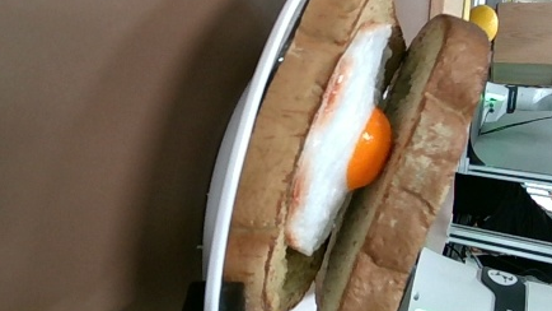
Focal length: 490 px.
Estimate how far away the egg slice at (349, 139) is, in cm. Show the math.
Actual size: about 8.7 cm
Endpoints: (308, 254), (390, 27)
Size in the image = sqrt((390 - 308)^2 + (254 - 27)^2) = 241 px
Depth = focal length * actual size / size in the image = 490 * 8.7 / 241 = 17.7 cm
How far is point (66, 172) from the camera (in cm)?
11.9
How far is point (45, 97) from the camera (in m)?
0.11
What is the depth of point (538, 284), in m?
0.66
